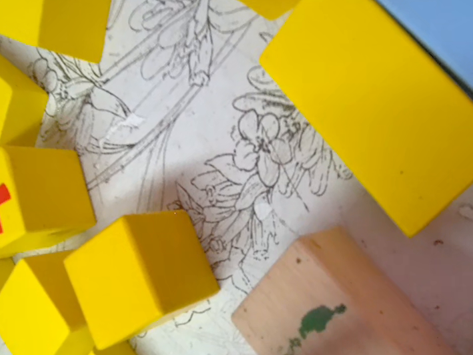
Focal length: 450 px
> With col = 1 - int(2 * x / width), which index would the yellow block at pixel (384, 105) get, column 1 or column 0?
column 0
> Taking min over x of the image's centre point and the yellow block at pixel (384, 105), which would be picked, the object or the centre?
the centre
